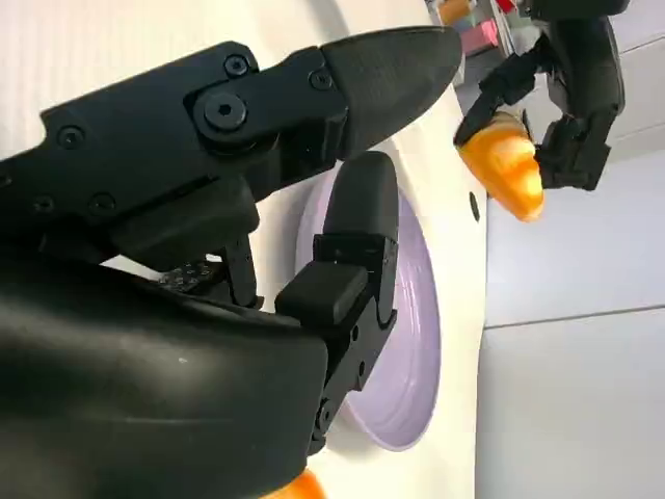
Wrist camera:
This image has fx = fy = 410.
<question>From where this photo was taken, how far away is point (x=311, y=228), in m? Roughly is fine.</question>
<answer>Roughly 0.26 m from the viewpoint.</answer>
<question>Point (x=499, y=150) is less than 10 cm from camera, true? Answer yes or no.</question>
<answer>No.</answer>
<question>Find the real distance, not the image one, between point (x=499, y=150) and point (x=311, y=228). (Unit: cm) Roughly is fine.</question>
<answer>The distance is about 19 cm.</answer>
